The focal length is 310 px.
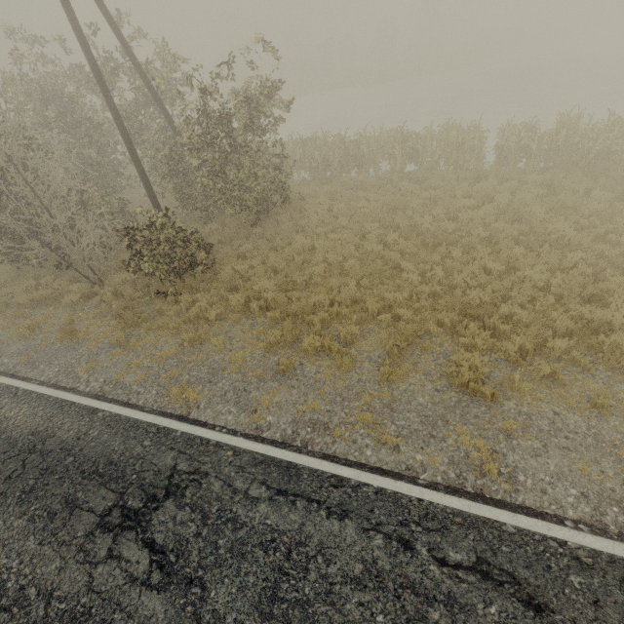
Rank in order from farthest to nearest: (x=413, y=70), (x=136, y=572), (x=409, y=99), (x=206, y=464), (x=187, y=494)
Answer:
(x=413, y=70) > (x=409, y=99) > (x=206, y=464) > (x=187, y=494) > (x=136, y=572)

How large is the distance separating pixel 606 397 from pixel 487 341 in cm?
211

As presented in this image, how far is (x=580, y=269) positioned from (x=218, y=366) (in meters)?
9.52

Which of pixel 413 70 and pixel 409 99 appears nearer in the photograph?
pixel 409 99

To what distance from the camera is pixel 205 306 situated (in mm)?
9844

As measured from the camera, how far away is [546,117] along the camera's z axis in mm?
18641

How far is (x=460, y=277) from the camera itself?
8.05 metres

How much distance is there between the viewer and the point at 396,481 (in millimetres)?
5078

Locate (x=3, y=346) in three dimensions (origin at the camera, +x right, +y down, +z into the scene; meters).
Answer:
(-9.84, 1.10, 9.95)

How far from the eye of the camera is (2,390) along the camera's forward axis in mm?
8188

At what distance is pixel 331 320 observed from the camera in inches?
332

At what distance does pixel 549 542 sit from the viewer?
420 cm

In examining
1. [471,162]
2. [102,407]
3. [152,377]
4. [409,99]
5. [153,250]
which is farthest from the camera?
[409,99]

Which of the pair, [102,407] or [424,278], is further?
[424,278]

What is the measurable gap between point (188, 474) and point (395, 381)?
14.4 feet

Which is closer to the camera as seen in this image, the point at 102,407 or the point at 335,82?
the point at 102,407

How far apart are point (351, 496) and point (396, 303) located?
182 inches

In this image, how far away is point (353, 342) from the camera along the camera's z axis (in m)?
7.63

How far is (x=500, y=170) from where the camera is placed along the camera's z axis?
42.5 feet

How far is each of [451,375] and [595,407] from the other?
92.1 inches

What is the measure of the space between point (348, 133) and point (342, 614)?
86.0ft
